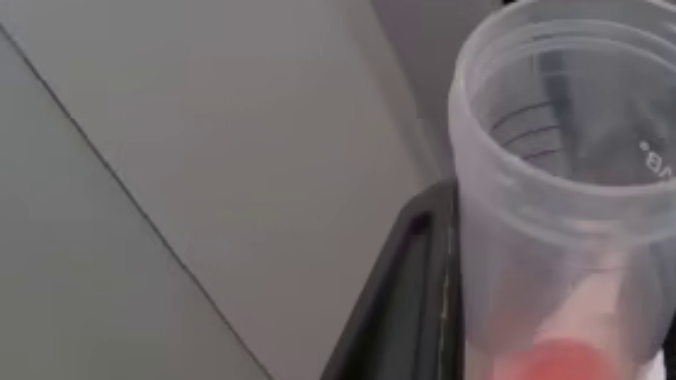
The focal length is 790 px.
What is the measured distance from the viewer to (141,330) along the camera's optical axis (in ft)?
3.865

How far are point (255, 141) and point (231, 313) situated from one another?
0.315 metres

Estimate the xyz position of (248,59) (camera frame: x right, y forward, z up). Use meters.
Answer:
(-0.100, 0.969, 0.152)

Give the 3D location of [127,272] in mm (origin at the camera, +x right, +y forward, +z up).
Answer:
(-285, 1151, -117)

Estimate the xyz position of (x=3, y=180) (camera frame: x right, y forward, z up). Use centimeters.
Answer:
(-40.5, 106.0, 0.9)

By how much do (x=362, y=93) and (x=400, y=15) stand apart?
0.229 meters

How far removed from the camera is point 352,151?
1.009m

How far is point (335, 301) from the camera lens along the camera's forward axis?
1.160 meters

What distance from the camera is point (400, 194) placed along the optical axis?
3.377 ft

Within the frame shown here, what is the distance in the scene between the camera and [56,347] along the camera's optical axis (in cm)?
113.5

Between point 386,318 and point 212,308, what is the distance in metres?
1.149

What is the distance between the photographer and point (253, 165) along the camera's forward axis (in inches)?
41.54

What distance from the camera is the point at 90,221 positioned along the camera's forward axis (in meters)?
1.114

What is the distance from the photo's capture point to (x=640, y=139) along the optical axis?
10.9 centimetres

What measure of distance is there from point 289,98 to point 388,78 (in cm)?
12.4

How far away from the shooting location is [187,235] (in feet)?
3.768

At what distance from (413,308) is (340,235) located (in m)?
0.996
